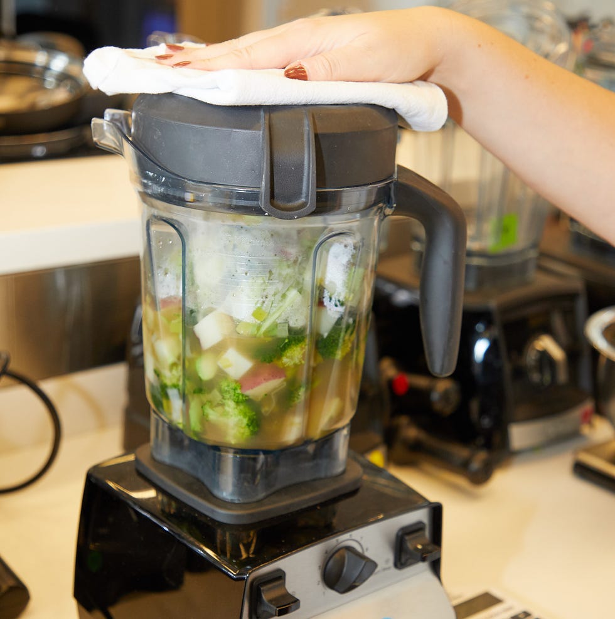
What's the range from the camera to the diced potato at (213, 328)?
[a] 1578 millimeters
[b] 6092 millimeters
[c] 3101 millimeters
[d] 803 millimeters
[d] 803 millimeters
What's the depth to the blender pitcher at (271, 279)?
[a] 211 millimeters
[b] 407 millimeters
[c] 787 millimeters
[c] 787 millimeters
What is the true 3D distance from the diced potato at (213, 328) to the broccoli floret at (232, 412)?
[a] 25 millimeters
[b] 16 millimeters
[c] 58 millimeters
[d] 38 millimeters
[c] 58 millimeters
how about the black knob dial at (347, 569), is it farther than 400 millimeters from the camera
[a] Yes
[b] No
[a] Yes
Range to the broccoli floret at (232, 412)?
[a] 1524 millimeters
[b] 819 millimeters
[b] 819 millimeters
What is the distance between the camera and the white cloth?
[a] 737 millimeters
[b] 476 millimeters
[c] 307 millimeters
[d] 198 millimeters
[a] 737 millimeters
